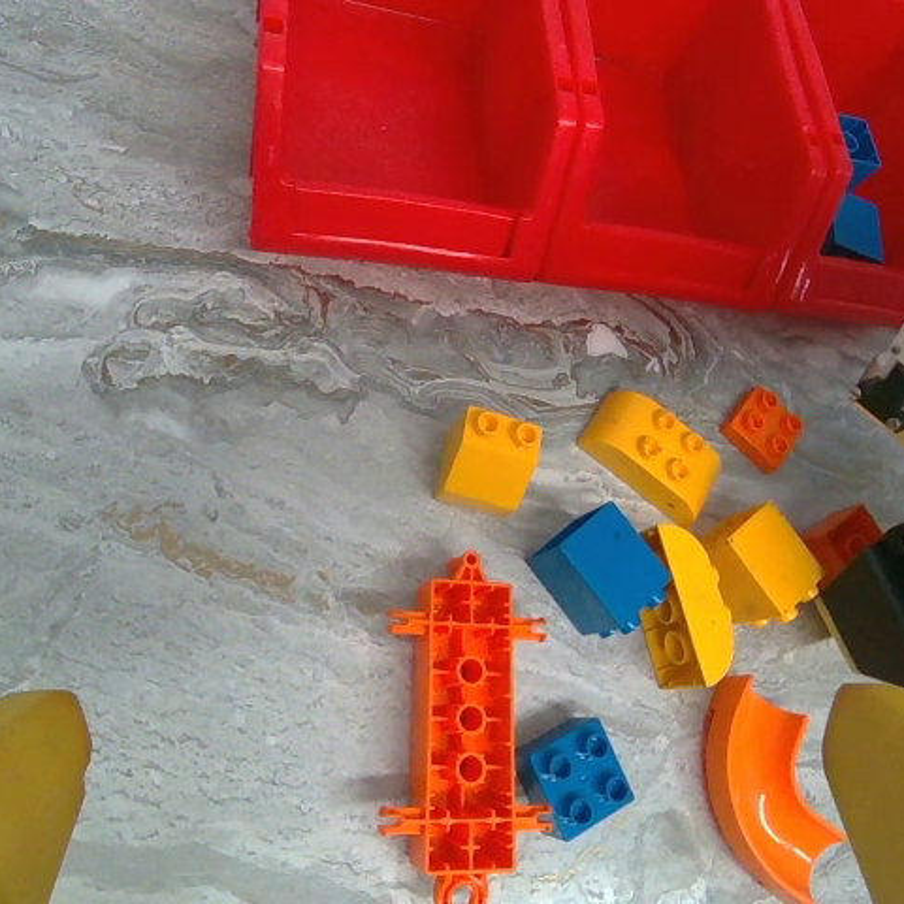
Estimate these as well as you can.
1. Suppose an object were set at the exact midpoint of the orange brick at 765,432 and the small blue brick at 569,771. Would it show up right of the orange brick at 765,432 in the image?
no
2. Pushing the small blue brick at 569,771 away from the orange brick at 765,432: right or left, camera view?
left
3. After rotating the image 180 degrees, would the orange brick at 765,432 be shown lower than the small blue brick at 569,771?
yes
